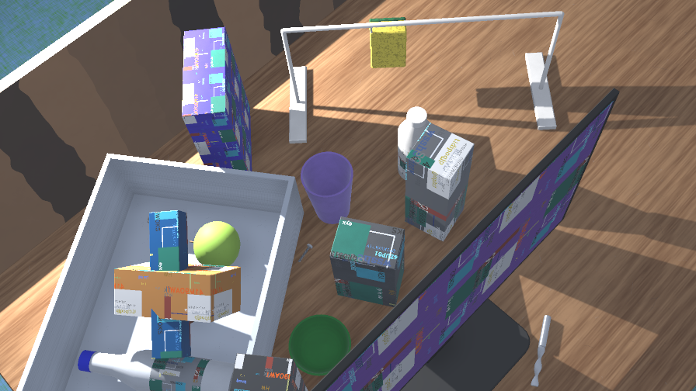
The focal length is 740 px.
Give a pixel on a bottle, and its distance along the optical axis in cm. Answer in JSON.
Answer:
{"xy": [160, 371], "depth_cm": 103.3}

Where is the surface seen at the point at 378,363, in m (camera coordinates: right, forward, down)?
(0.032, 0.776, 0.177)

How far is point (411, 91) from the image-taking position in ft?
4.30

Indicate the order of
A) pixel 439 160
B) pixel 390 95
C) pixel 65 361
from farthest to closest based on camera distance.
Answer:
1. pixel 390 95
2. pixel 65 361
3. pixel 439 160

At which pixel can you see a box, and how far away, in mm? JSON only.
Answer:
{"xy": [172, 260], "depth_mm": 1029}

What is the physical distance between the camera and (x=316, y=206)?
114.3 centimetres

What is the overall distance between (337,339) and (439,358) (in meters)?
0.15

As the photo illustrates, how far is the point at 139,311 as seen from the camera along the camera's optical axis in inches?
40.60

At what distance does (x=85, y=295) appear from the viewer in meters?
1.11

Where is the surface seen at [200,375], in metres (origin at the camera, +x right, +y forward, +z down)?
(-0.207, 1.027, 0.251)

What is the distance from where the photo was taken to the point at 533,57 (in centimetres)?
131.7

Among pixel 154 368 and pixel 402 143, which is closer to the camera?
pixel 154 368

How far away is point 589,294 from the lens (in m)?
1.11

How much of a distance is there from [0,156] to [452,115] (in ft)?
2.45

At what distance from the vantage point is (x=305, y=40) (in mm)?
1382

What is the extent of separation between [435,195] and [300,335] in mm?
290

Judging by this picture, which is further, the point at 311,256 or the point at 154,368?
the point at 311,256

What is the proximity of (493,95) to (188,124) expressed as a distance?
0.54 meters

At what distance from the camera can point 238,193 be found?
1170 millimetres
